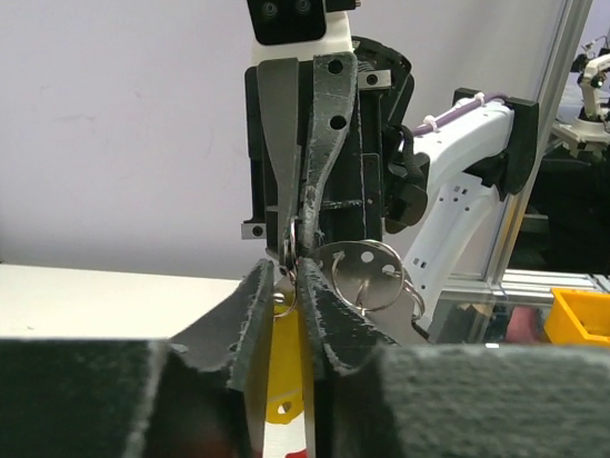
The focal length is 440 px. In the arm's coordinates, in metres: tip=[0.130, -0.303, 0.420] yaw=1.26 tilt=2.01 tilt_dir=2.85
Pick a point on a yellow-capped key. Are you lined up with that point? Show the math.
Yellow-capped key: pixel (285, 398)
Spot straight below the gripper: (286, 293)
Error right in the picture ≈ 0.000 m
Error up in the picture ≈ -0.007 m
Picture right, in the arm's axes = (cos(yaw), sin(yaw)) = (cos(1.26), sin(1.26)) = (0.306, 0.952)
Picture up, in the arm's axes = (-sin(yaw), cos(yaw)) = (-0.952, 0.306)
Move = error right * picture right + error up * picture up = 0.000 * (0.306, 0.952) + (-0.007) * (-0.952, 0.306) = (0.007, -0.002) m
Goal = tip + move = (0.130, -0.303) + (0.007, -0.002) = (0.137, -0.305) m
Length of the move = sqrt(0.007^2 + (-0.002)^2) = 0.007 m
Lined up (within 0.02 m)? 0.007 < 0.02, so yes
